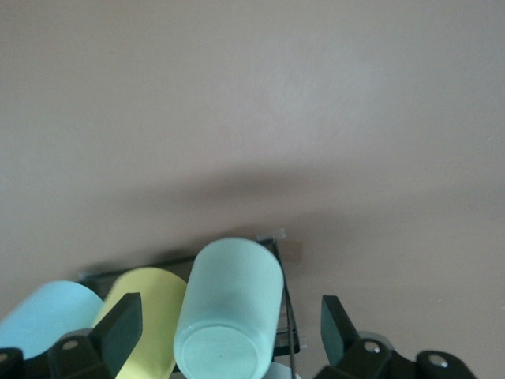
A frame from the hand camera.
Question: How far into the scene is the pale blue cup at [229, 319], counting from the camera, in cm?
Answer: About 18.3 centimeters

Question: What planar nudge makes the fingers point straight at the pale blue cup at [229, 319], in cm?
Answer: Left: 0.4 centimeters and down: 1.9 centimeters

